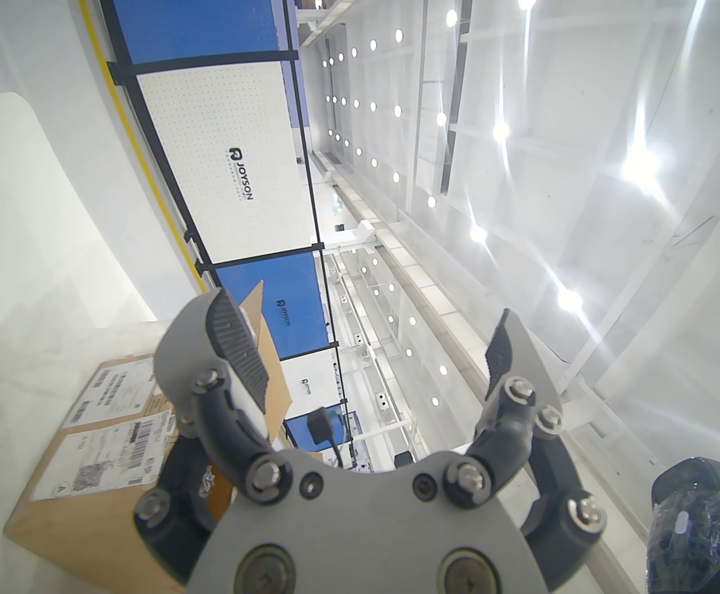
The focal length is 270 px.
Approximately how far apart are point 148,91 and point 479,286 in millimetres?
6119

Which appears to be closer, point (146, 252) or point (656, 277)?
point (146, 252)

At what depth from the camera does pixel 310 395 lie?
166.61 inches

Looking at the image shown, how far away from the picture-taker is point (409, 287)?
7920 millimetres

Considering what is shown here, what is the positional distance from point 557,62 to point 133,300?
556.4 centimetres

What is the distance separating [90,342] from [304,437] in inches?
201.43

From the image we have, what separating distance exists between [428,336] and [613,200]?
15.607ft

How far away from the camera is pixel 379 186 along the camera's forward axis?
29.501 ft

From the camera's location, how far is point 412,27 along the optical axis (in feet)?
18.461

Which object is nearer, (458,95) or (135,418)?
(135,418)

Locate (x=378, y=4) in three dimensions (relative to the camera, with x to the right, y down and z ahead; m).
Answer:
(0.278, -7.431, 6.291)

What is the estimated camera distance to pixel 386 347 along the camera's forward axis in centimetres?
793.7

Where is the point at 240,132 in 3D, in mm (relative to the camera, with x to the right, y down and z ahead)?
(-945, -1230, 1945)

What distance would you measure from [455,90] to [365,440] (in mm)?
8027

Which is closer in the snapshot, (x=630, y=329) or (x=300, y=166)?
(x=300, y=166)

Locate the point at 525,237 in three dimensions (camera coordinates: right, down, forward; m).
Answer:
(2.866, -1.085, 4.825)

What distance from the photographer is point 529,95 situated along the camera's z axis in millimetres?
4087

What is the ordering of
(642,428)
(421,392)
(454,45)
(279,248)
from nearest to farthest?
(279,248)
(642,428)
(454,45)
(421,392)

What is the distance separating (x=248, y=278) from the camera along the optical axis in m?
2.708

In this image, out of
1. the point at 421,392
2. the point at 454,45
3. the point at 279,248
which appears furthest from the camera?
the point at 421,392

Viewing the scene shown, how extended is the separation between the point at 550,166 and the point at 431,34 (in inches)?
159.50

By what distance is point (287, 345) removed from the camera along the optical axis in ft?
11.238

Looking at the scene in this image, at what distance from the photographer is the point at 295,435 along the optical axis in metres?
4.736
